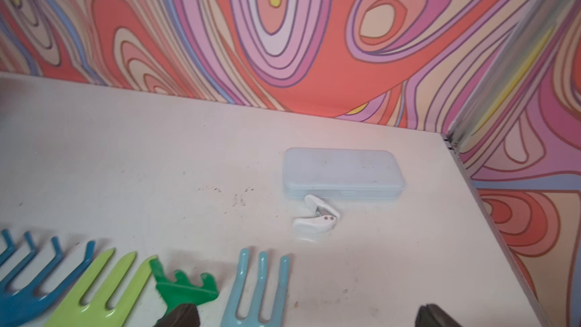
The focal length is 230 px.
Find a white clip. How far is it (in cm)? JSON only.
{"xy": [315, 220], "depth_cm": 31.9}
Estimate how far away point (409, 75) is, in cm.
48.7
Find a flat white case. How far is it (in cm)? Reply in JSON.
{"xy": [343, 172], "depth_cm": 37.8}
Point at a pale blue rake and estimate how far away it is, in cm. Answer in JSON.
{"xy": [253, 312], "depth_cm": 25.1}
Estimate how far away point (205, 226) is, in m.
0.31
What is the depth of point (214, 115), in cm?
47.4
